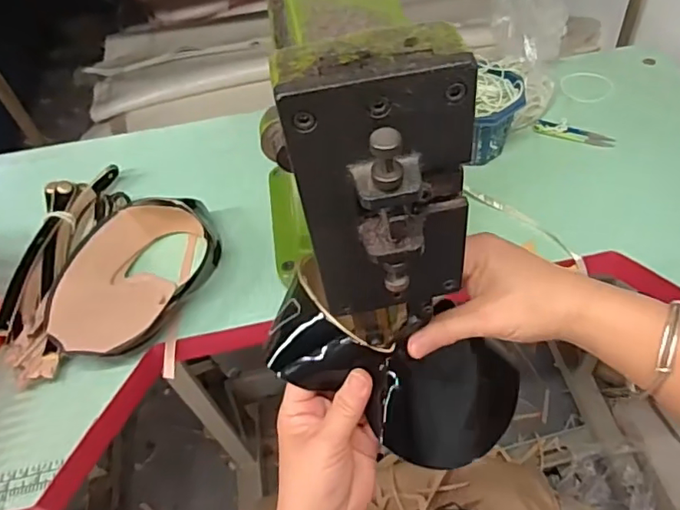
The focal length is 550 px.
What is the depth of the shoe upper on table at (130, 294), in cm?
57.5
